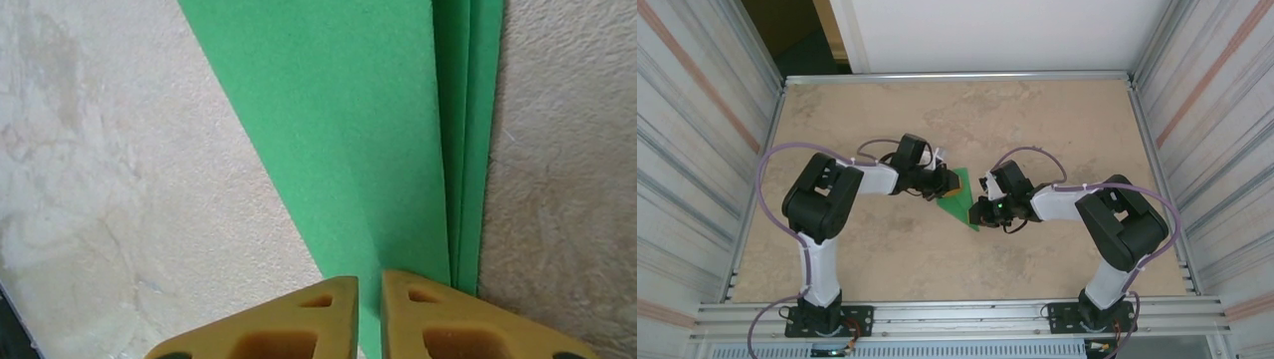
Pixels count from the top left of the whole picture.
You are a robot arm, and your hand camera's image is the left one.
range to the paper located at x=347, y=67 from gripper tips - 4 cm
